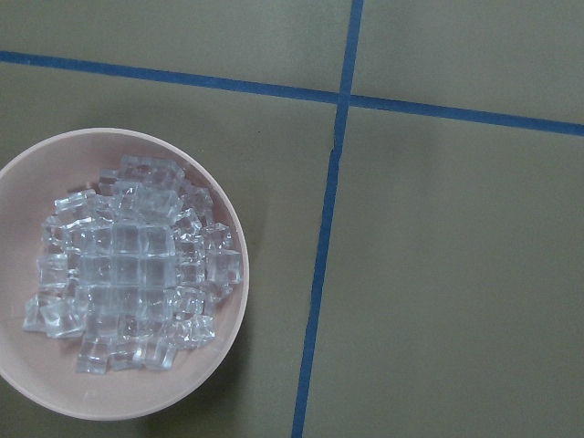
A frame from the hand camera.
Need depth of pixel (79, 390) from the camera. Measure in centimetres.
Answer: approximately 31.6 cm
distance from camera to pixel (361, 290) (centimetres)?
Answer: approximately 38.1 cm
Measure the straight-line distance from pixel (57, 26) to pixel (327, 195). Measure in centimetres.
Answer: approximately 29.2 cm
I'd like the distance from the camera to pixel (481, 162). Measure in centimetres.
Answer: approximately 37.7 cm
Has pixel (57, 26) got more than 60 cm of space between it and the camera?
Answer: no
